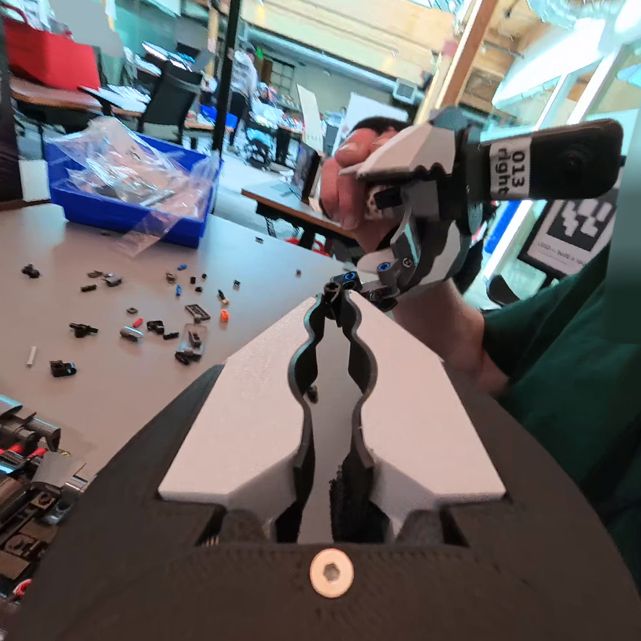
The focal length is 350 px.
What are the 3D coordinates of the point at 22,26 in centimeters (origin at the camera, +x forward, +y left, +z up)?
(200.9, 160.6, 159.1)

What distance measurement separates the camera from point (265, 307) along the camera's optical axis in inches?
19.15

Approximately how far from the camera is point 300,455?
0.070 meters

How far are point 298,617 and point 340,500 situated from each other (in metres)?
0.231

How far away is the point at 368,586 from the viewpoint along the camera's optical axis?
4.7cm

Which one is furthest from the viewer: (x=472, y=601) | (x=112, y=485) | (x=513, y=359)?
(x=513, y=359)

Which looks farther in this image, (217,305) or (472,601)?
(217,305)

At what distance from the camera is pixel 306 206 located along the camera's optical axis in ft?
5.992

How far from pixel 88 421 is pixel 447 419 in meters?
0.279

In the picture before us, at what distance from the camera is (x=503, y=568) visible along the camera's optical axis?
0.048 metres

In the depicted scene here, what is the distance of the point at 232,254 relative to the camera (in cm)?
61.0

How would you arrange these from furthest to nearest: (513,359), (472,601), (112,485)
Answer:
(513,359)
(112,485)
(472,601)

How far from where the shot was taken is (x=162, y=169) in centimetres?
58.7

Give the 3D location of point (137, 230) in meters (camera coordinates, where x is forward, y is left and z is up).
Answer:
(0.514, 0.260, 0.128)

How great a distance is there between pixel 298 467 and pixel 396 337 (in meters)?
0.051

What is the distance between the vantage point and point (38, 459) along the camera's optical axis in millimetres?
189

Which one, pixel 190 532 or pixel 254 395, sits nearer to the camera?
pixel 190 532

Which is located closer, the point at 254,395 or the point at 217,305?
the point at 254,395

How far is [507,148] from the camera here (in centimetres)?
24.5

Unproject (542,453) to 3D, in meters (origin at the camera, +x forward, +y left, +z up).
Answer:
(0.068, -0.045, -0.027)

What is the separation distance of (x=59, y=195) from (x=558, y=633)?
0.635 metres

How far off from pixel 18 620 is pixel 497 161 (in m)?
0.312

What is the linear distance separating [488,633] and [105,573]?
0.055 m
